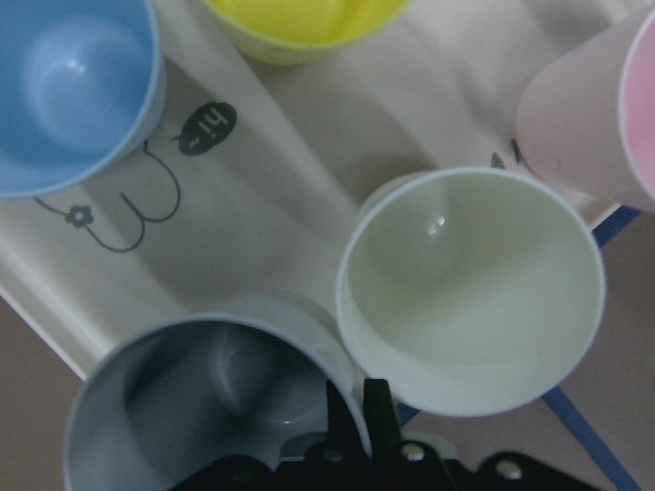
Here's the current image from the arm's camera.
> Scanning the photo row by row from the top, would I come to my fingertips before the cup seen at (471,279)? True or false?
False
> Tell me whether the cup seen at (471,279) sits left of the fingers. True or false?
False
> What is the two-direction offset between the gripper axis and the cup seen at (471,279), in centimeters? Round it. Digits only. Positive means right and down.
(5, -3)
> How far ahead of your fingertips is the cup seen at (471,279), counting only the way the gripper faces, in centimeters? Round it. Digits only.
6
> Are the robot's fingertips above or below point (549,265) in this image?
Below
